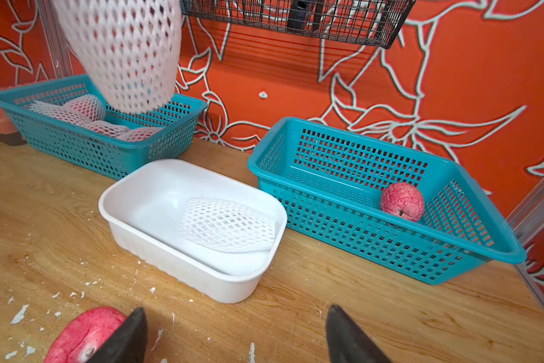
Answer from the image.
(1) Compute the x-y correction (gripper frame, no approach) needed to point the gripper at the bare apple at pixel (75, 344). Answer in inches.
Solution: 5.1 to the left; 4.2 down
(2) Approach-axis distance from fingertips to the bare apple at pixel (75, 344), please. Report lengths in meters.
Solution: 0.055
